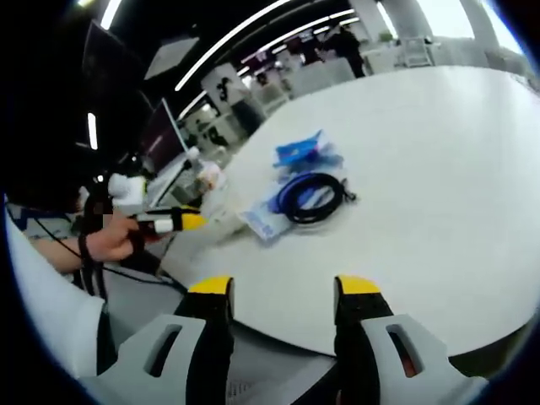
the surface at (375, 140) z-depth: 13.6 in.
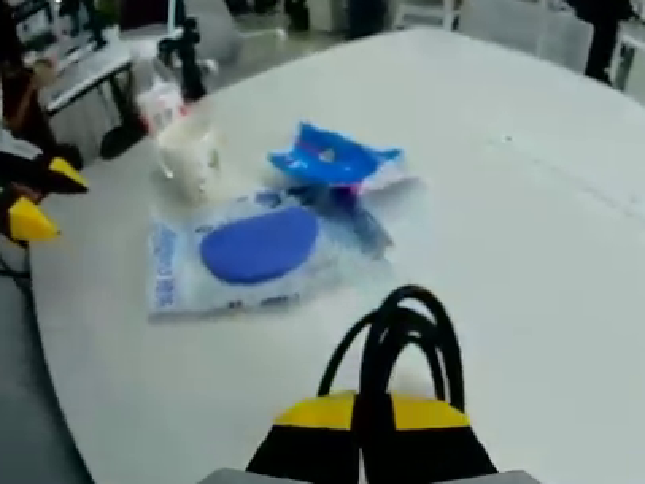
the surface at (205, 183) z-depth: 13.4 in.
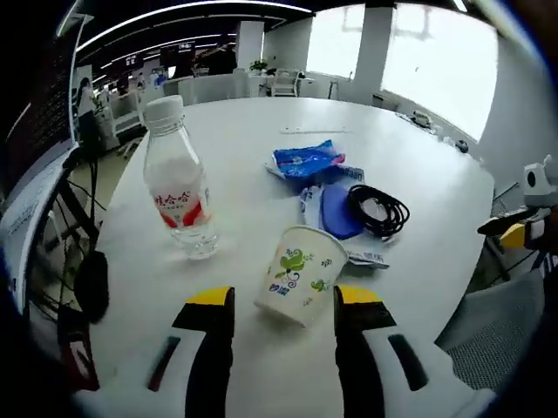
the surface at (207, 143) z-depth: 16.9 in.
